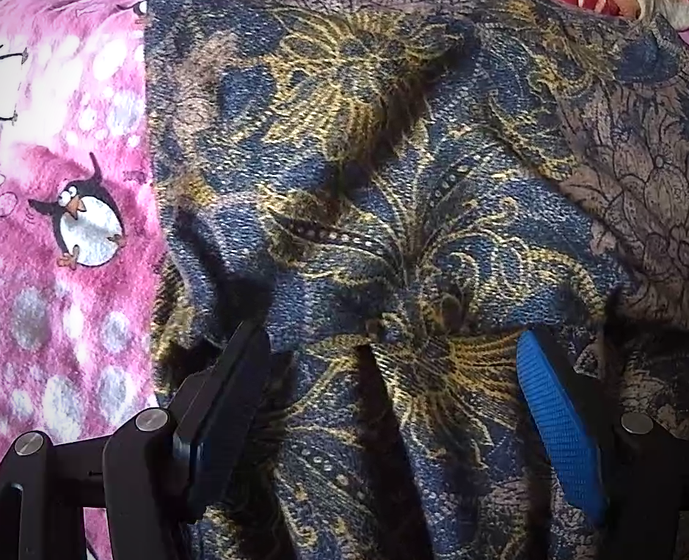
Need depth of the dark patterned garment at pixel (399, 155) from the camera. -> About 170 mm from the camera.
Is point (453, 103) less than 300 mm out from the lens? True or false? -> True.
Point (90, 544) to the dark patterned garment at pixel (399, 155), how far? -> Looks like 193 mm.
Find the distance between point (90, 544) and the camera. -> Estimated at 126 mm.
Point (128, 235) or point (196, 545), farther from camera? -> Probably point (128, 235).
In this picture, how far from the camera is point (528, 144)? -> Roughly 173 mm from the viewpoint.
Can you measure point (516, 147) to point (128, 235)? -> 166 mm
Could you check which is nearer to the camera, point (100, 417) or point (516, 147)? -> Point (100, 417) is in front.
